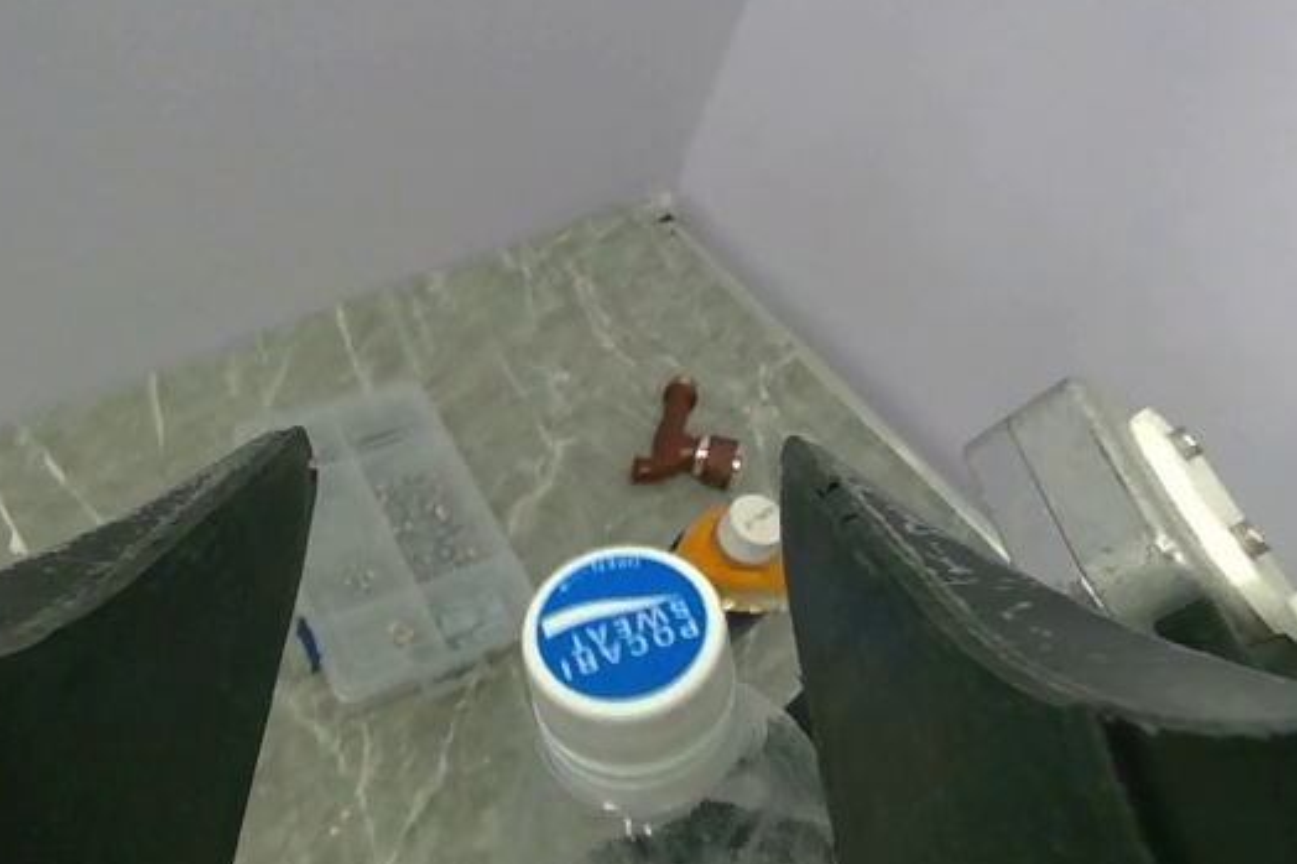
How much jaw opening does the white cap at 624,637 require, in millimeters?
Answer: 29 millimeters
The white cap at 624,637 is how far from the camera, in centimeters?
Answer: 15.1 centimeters
